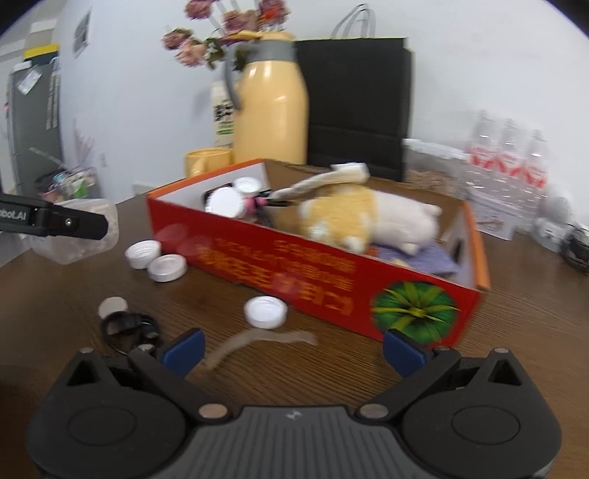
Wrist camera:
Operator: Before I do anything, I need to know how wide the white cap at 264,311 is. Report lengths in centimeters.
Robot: About 3.3 centimeters
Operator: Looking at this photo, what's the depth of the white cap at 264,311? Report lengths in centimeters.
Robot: About 21.2 centimeters
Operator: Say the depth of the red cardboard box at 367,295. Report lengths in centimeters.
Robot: About 18.2 centimeters
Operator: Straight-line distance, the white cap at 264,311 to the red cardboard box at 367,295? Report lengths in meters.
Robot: About 0.081 meters
